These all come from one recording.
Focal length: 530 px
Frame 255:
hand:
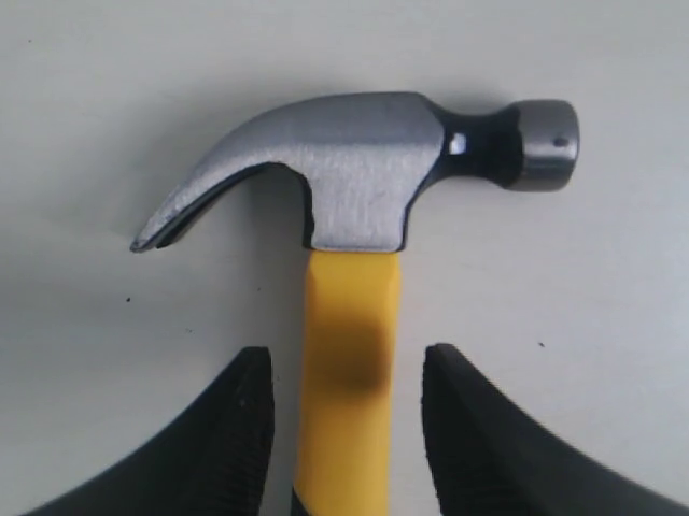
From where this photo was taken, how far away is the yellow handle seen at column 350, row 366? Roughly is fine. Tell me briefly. Approximately 126 mm.
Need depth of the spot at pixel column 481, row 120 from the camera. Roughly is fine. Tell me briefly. 127 mm or so.
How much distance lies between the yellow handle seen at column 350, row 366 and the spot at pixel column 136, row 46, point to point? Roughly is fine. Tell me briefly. Roughly 109 mm.
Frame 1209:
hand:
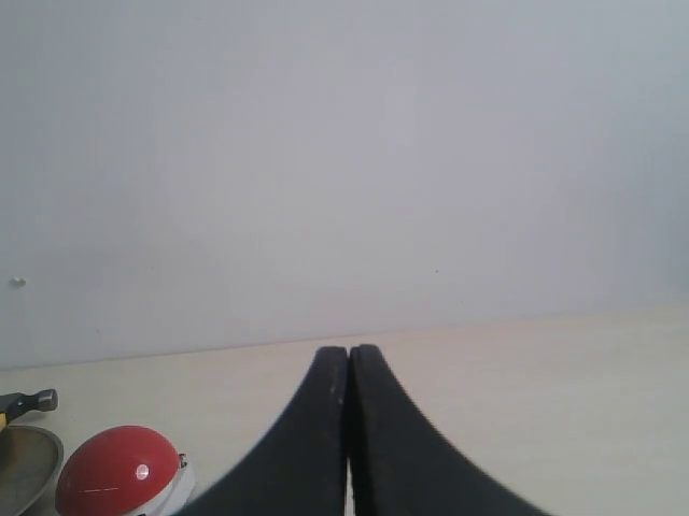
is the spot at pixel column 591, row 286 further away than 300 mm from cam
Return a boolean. true
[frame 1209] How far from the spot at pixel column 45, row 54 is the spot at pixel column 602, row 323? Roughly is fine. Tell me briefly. Roughly 748 mm in a straight line.
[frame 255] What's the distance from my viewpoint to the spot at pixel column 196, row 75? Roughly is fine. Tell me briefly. 154 mm or so.
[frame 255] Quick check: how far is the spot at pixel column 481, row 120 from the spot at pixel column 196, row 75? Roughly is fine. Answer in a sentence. It comes to 82 mm.
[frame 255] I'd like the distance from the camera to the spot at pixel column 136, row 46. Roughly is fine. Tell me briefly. Close to 154 mm.
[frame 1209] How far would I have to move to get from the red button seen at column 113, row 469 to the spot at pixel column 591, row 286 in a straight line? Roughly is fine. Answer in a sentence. The distance is about 591 mm.
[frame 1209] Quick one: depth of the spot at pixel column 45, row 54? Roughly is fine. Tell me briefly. Estimated at 614 mm.
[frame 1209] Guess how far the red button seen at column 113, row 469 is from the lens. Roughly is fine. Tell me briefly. About 403 mm from the camera.
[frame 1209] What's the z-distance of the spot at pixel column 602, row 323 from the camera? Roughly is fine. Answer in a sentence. The camera is 686 mm from the spot at pixel column 602, row 323.
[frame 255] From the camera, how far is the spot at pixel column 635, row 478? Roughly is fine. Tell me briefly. 159 mm from the camera.
